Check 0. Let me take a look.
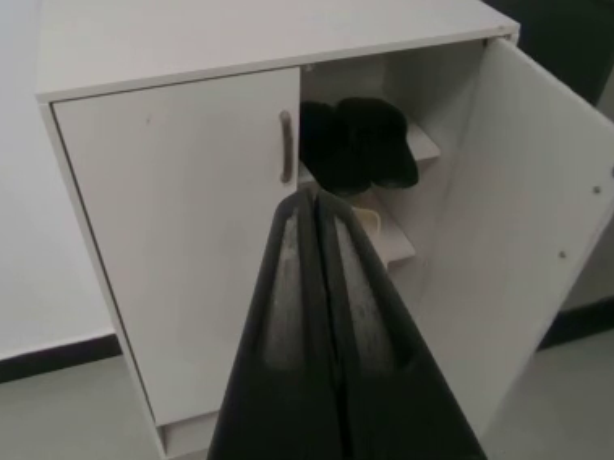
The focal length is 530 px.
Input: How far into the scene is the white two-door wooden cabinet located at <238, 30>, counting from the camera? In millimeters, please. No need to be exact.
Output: 588
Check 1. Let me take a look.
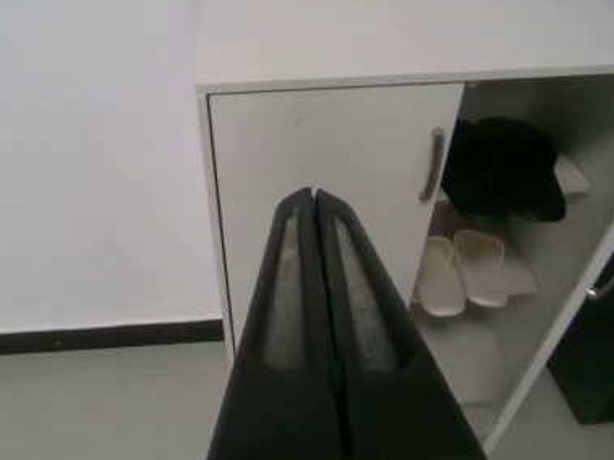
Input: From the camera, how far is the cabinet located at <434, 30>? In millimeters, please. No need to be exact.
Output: 595
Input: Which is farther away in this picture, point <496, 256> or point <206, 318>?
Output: point <206, 318>
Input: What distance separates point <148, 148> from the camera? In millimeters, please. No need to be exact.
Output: 878
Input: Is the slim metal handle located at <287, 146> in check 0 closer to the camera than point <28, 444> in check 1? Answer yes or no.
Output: Yes.
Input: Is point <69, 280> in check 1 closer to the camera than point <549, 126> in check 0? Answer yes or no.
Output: No.
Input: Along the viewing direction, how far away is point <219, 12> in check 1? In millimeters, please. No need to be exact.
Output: 630
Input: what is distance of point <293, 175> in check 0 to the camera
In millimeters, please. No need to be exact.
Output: 659
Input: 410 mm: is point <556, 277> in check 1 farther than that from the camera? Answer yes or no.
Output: Yes.
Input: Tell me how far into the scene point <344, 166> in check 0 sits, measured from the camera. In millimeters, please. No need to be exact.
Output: 765
